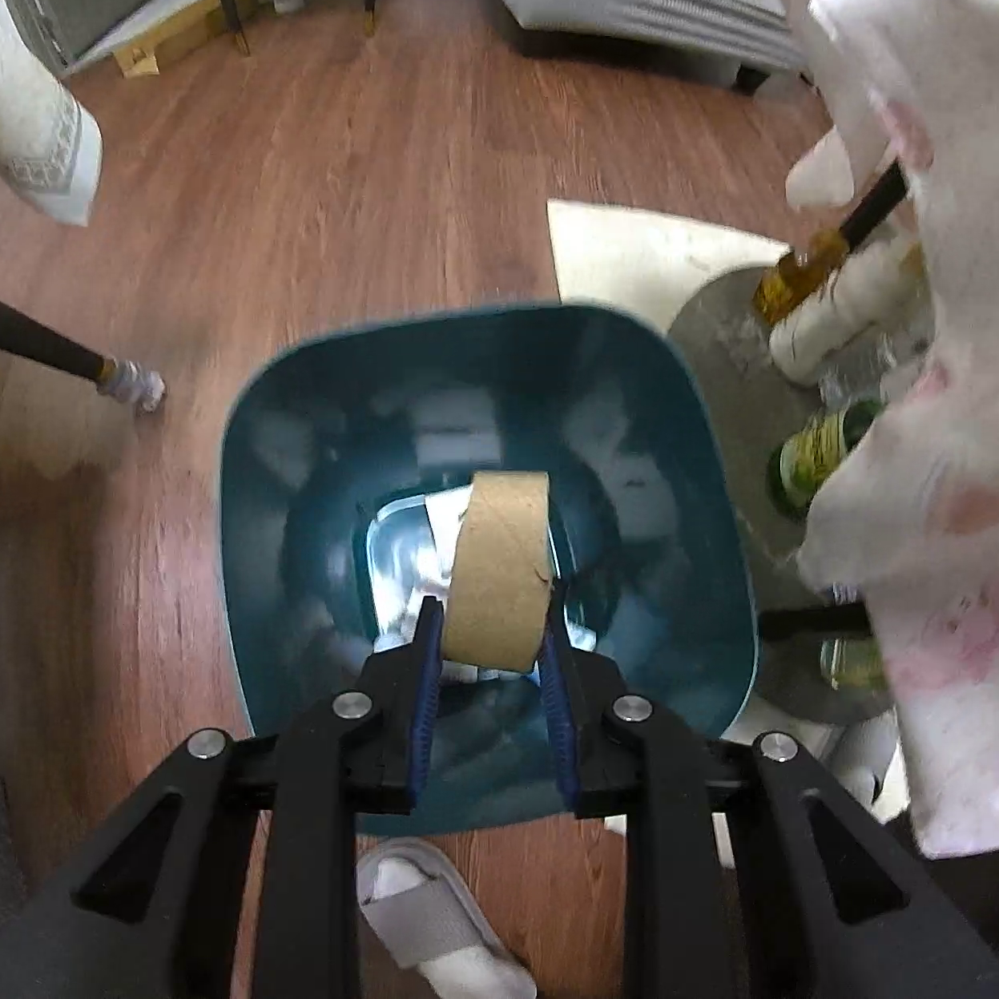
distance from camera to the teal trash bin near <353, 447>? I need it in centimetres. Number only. 33.5
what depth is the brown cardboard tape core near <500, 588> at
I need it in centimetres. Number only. 10.7
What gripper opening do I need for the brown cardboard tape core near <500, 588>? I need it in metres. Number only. 0.022
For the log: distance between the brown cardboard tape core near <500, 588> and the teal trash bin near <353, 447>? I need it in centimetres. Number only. 25.3
